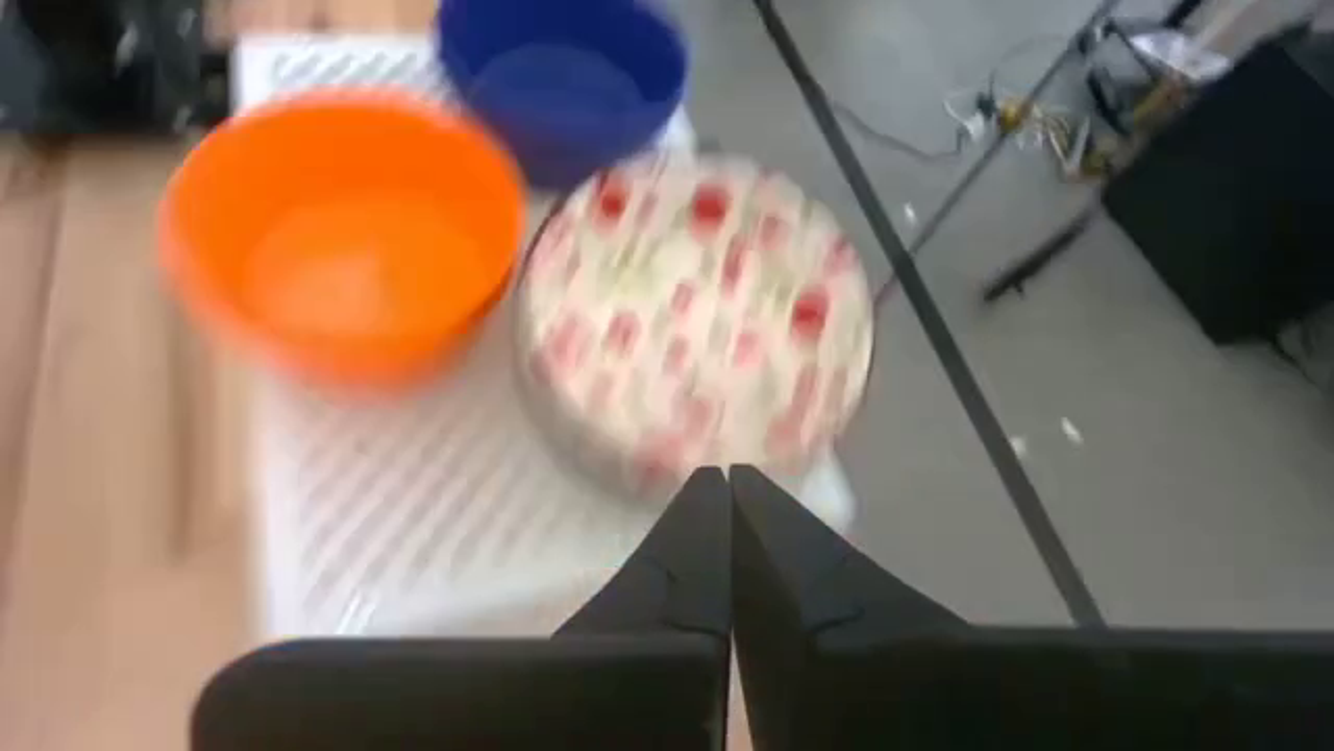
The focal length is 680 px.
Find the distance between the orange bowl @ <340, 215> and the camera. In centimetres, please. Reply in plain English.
From where the picture was taken, the orange bowl @ <340, 215> is about 29 centimetres away.
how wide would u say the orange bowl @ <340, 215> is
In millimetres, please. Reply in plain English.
The width across the orange bowl @ <340, 215> works out to 119 millimetres.
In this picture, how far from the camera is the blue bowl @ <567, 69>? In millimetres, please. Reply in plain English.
Looking through the camera, the blue bowl @ <567, 69> is about 361 millimetres away.
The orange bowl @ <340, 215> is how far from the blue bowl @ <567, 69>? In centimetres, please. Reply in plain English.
The real-world distance between the blue bowl @ <567, 69> and the orange bowl @ <340, 215> is approximately 15 centimetres.
